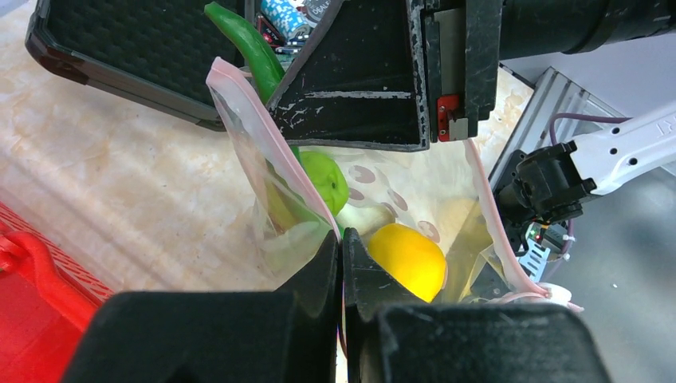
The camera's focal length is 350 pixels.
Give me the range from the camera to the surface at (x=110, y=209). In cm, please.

Around 42.0 cm.

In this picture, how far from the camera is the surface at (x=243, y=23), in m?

That's 0.146 m.

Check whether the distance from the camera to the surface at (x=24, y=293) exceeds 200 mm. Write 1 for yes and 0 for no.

1

